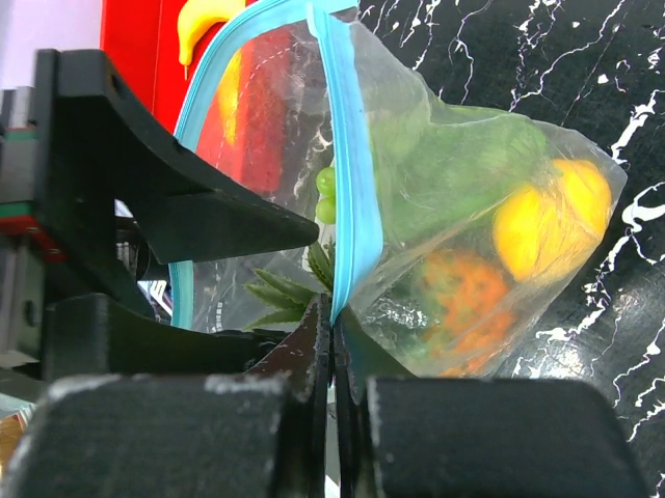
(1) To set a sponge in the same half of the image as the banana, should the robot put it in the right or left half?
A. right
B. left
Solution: B.
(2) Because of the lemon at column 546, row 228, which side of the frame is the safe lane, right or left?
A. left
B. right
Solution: A.
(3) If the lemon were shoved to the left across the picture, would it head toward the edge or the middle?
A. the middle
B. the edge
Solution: A.
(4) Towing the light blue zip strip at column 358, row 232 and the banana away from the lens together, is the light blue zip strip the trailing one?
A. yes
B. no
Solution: A.
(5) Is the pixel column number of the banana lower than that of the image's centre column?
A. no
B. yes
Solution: B.
